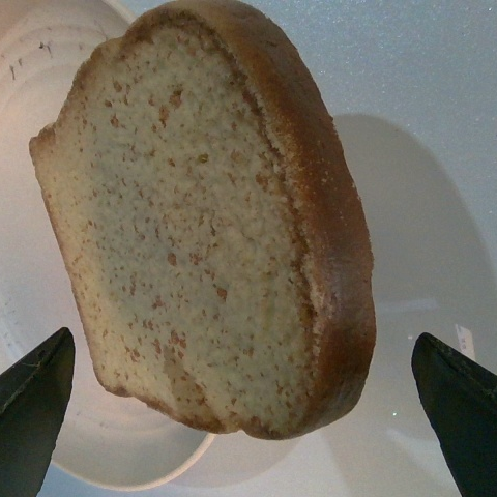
> Alignment to the bread at [210, 227], two components please: lateral and vertical. Use metres. A rough figure will do. Tell me briefly.
Adjust 0.01 meters to the left and 0.03 meters up.
